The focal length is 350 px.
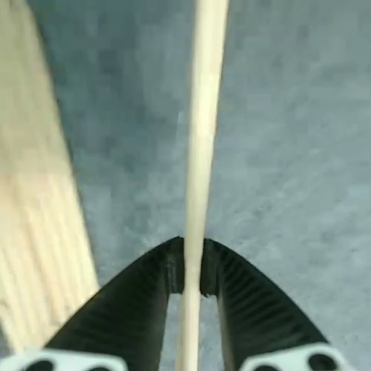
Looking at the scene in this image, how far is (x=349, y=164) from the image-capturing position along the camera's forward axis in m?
0.151

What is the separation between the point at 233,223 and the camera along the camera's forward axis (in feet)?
0.537

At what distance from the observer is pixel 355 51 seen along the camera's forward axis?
131 millimetres

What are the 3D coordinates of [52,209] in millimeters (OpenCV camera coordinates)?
(-54, 10, 148)

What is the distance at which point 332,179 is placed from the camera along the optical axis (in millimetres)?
154

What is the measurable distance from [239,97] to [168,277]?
0.076m

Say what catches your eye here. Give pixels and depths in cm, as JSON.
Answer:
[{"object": "carpet", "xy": [334, 154], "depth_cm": 14.9}]

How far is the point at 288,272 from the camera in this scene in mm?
173

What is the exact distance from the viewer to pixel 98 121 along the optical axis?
0.481ft

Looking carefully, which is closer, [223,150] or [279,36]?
[279,36]

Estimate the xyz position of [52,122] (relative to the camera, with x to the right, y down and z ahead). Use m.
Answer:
(-0.051, -0.024, 0.139)

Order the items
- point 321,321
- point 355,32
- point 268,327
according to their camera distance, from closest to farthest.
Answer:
point 268,327
point 355,32
point 321,321

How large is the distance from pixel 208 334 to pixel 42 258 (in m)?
0.094

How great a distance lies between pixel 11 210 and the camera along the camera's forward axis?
0.146 meters

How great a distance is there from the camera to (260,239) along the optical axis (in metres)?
0.167

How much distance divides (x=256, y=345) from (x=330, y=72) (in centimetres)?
10.7

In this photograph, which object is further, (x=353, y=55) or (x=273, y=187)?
(x=273, y=187)

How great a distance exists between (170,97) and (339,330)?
0.153 meters
